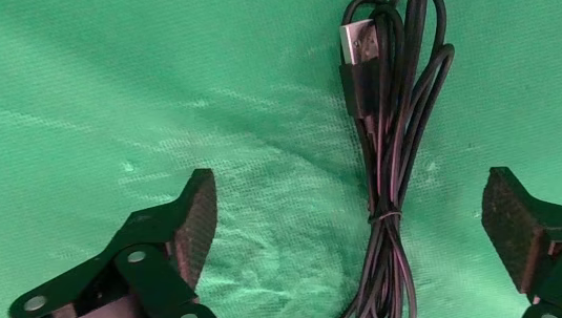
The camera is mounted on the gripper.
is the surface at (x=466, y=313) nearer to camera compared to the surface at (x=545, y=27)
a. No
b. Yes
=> a
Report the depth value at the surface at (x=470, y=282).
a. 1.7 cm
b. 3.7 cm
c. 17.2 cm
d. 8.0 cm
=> c
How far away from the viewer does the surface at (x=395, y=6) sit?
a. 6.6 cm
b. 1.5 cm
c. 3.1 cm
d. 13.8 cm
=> d
